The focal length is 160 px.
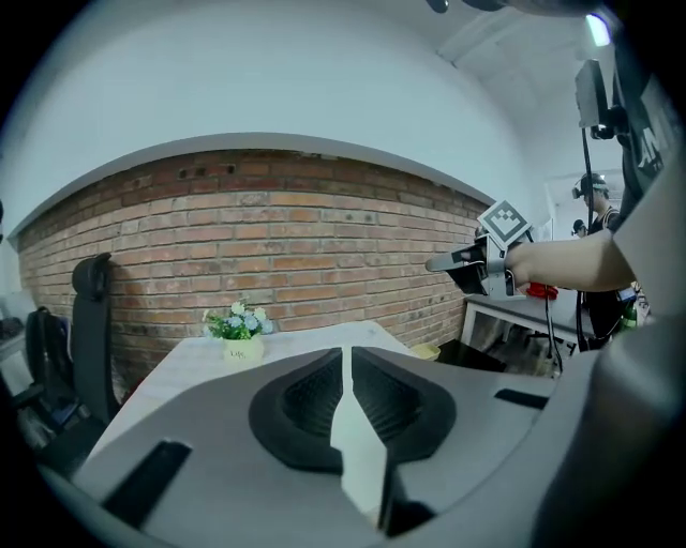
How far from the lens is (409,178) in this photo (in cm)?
70.5

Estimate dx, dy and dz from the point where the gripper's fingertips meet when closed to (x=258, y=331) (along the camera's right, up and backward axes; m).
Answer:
(-0.248, -0.114, -0.294)

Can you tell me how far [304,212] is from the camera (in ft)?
1.85

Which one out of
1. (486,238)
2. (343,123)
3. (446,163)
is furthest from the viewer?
(446,163)

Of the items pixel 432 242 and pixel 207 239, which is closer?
pixel 207 239

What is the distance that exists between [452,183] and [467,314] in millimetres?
847

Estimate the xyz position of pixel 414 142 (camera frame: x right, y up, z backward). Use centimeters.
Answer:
(28.4, 53.0, -53.2)

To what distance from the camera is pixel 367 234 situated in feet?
2.16

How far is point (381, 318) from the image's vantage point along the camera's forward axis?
28.72 inches

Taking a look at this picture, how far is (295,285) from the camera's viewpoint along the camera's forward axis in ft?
1.91

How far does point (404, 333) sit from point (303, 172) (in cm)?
87.8

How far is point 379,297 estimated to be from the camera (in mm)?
713

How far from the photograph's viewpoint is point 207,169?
41.8 centimetres

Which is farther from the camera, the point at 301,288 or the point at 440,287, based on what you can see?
the point at 440,287

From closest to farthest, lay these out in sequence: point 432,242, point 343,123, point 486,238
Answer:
point 486,238, point 343,123, point 432,242

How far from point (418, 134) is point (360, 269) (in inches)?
25.51

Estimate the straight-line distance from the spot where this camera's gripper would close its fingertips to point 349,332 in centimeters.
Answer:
52.4

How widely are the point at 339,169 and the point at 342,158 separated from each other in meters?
0.05

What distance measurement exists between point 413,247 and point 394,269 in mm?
149

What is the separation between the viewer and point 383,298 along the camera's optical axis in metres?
0.72

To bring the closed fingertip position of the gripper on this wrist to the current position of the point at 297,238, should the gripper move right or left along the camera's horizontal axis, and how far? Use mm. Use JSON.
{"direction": "left", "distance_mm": 180}

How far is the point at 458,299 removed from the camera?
36.90 inches

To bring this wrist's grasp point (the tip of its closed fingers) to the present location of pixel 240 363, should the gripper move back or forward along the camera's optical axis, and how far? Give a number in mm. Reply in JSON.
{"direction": "forward", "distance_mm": 274}

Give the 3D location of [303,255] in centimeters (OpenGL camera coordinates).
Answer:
(-15.1, 5.9, -58.0)

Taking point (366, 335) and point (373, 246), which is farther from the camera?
point (373, 246)

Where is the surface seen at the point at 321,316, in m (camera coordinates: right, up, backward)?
(-0.096, -0.180, -0.628)

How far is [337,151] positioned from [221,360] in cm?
78.8
